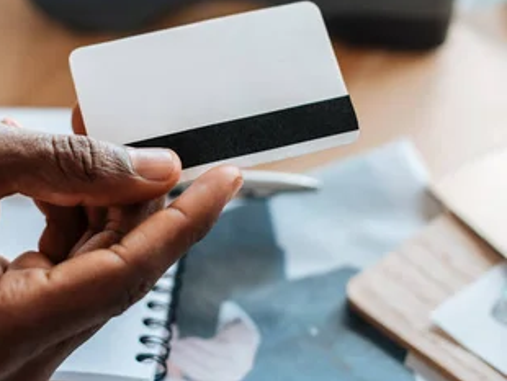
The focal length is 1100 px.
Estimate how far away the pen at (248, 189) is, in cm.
62.7
